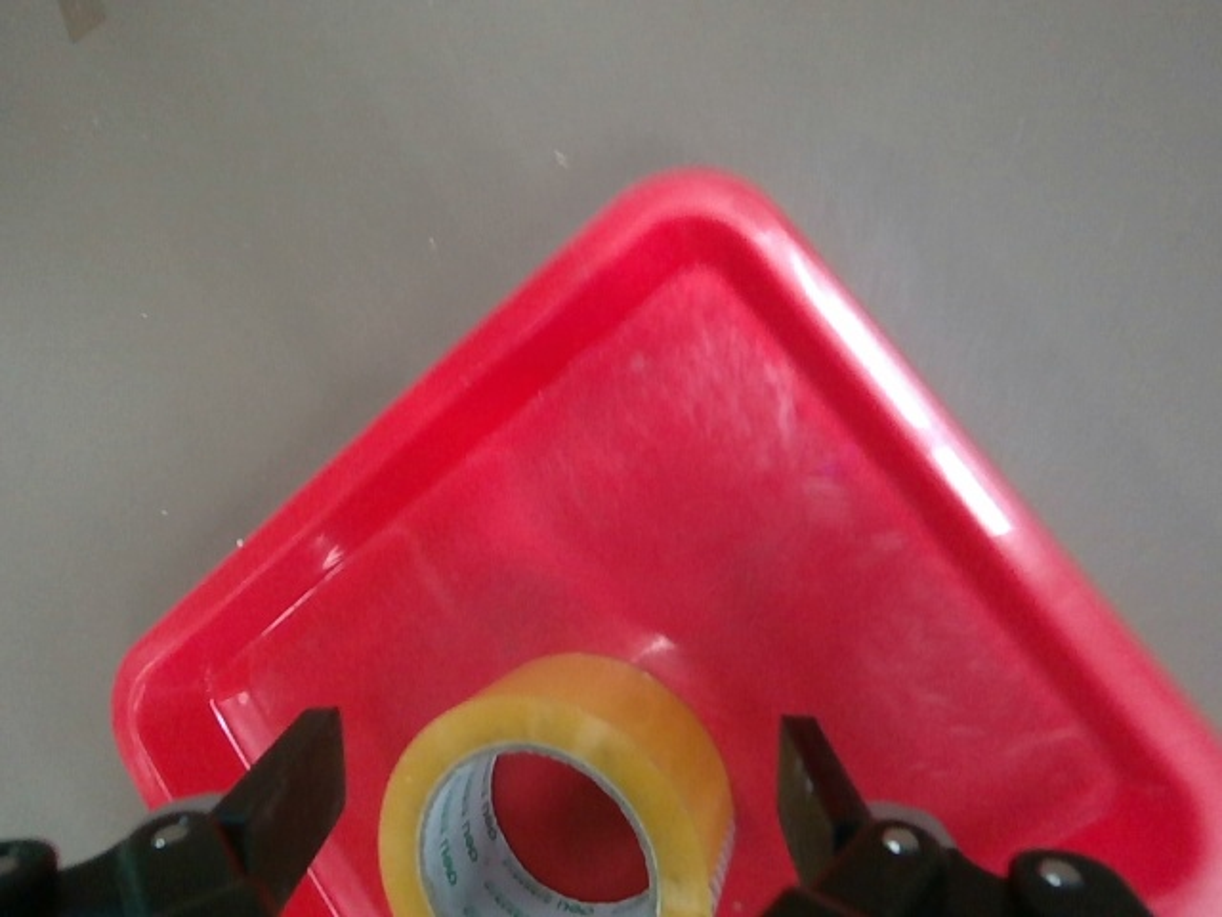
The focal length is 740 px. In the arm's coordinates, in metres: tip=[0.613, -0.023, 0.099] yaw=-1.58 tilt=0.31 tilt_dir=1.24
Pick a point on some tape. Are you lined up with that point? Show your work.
Tape: at (571, 753)
Spot straight below the gripper: (669, 622)
Gap right in the picture: about -0.014 m
Gap up in the picture: about -0.023 m
Picture right, in the arm's axes = (cos(yaw), sin(yaw)) = (cos(-1.58), sin(-1.58)) = (-0.009, -1.000)
Picture up, in the arm's axes = (-sin(yaw), cos(yaw)) = (1.000, -0.009)
Move = gap right * picture right + gap up * picture up = -0.014 * (-0.009, -1.000) + (-0.023) * (1.000, -0.009) = (-0.023, 0.014) m
Goal = tip + move = (0.613, -0.023) + (-0.023, 0.014) = (0.590, -0.009) m
Length of the move = sqrt((-0.023)^2 + 0.014^2) = 0.027 m
Lined up (within 0.02 m)? 0.027 >= 0.02, so no
